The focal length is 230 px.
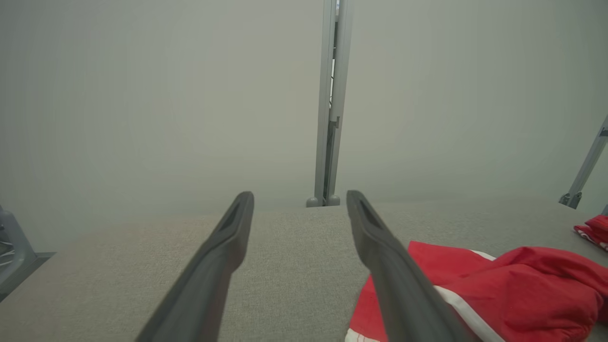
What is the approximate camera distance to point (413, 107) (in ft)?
2.309

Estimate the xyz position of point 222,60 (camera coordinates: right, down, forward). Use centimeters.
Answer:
(-20.5, -31.0, 58.7)

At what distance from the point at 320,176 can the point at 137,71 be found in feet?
1.889

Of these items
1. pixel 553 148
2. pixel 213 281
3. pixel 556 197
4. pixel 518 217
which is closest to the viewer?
pixel 213 281

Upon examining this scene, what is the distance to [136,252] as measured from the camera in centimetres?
35.0

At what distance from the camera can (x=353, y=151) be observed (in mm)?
751

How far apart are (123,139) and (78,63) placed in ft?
0.669

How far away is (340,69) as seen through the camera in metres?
0.640

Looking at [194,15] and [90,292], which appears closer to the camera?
[90,292]

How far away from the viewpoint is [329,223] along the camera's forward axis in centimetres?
42.7

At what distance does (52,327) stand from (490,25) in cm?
107.0

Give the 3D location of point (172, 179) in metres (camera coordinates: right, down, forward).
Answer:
(-0.397, -0.009, 0.705)

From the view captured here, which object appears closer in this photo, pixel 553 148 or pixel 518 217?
pixel 518 217

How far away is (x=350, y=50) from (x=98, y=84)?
66.1 cm

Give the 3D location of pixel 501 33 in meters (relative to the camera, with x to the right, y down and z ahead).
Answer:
(0.570, -0.427, 0.632)

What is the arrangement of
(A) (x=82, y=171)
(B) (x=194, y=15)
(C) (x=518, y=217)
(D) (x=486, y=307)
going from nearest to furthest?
(D) (x=486, y=307) → (C) (x=518, y=217) → (B) (x=194, y=15) → (A) (x=82, y=171)

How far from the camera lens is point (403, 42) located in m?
0.625

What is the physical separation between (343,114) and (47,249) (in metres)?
1.097

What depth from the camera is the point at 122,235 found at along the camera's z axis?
39.7 centimetres

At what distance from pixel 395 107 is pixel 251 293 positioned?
0.652 metres

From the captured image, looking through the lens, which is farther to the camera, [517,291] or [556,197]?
[556,197]

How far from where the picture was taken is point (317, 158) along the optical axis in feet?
2.420

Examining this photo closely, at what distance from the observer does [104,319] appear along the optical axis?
245 millimetres
